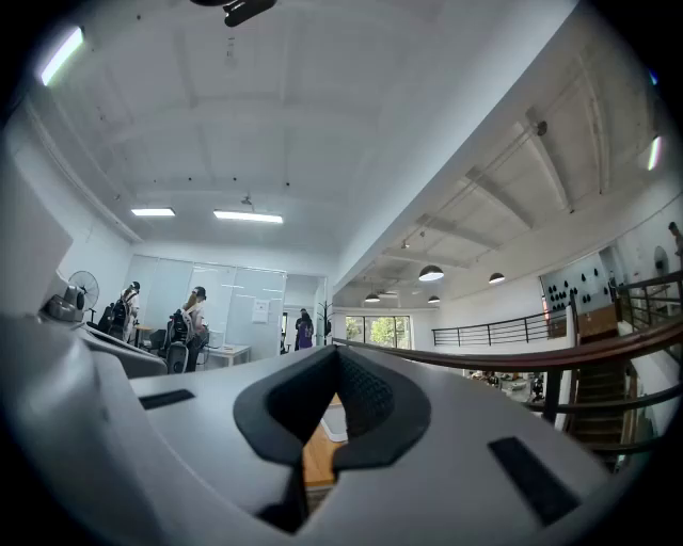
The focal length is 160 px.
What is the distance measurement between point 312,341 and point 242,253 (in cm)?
285.9

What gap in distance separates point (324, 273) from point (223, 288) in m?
2.326

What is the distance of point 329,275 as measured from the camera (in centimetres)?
380.1

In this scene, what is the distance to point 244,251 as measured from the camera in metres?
3.477

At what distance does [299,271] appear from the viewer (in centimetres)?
366.3

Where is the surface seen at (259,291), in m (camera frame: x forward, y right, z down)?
(3.273, -1.737, 0.504)

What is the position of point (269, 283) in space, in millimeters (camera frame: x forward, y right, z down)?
(3407, -1564, 326)

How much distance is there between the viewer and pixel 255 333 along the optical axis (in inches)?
116.24

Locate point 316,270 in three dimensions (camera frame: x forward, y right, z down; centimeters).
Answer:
(378.1, -55.5, 4.3)

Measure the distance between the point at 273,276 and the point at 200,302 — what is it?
5.419 ft

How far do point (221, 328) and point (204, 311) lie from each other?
0.558 m

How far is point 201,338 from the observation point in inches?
73.35

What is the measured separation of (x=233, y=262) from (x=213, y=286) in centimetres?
68.4

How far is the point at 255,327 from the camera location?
2.988m

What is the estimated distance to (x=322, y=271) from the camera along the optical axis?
3.804m

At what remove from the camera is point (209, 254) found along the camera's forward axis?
3.227 meters

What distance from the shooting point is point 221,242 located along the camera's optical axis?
3388 mm
